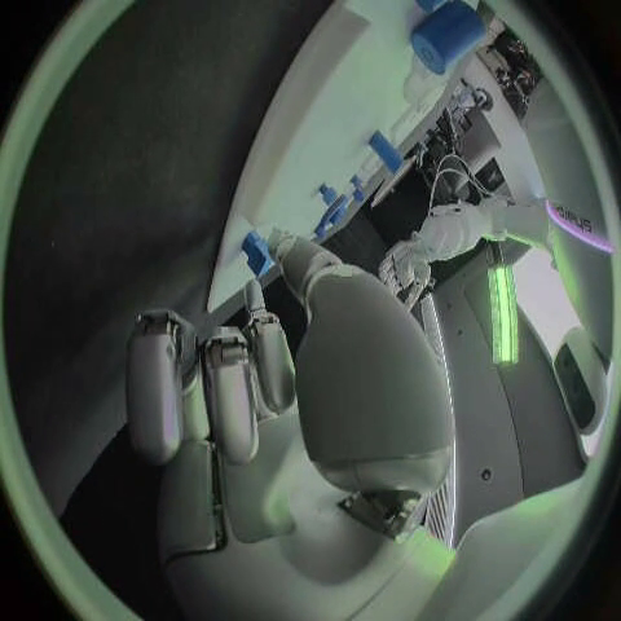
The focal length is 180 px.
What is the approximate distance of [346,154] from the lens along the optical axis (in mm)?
126

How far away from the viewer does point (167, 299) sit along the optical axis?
0.346 ft

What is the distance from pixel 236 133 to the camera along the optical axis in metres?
0.064

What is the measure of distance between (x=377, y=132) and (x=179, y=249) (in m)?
0.181

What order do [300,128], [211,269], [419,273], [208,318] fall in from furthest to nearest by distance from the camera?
[419,273]
[208,318]
[211,269]
[300,128]

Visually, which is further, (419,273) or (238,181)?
(419,273)

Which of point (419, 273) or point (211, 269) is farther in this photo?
point (419, 273)

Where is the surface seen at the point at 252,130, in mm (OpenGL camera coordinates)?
(-27, 74, -69)

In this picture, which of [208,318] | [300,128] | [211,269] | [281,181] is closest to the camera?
[300,128]

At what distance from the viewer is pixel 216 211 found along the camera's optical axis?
94 mm

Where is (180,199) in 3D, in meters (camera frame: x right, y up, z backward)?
(-0.061, 0.043, -0.066)

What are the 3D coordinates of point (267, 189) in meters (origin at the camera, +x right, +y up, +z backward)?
(-0.021, 0.054, -0.087)

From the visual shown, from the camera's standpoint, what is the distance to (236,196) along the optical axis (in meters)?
0.095

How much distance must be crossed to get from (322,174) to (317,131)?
0.052 m

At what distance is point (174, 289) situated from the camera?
106 millimetres

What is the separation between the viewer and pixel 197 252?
0.346 ft

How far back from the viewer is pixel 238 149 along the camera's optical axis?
7.2cm

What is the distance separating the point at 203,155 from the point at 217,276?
0.093 meters

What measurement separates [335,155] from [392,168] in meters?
0.065

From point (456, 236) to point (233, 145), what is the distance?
1.390ft

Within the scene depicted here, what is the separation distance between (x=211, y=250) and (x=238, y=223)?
0.028 metres

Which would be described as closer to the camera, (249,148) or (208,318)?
(249,148)

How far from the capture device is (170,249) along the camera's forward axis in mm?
80
